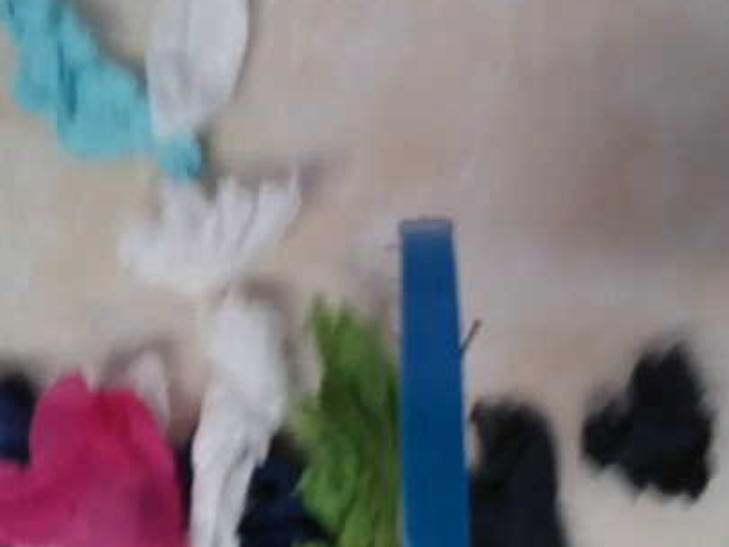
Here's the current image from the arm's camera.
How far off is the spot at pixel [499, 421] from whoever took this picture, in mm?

Approx. 248 mm.

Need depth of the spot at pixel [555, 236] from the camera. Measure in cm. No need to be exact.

Approx. 25 cm.

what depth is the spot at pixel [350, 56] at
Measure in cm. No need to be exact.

Approx. 27 cm.

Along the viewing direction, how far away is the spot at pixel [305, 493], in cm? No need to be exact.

Approx. 24 cm.

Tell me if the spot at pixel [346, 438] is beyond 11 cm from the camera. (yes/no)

Yes.

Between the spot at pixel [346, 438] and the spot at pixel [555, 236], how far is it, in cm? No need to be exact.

Approx. 8 cm.

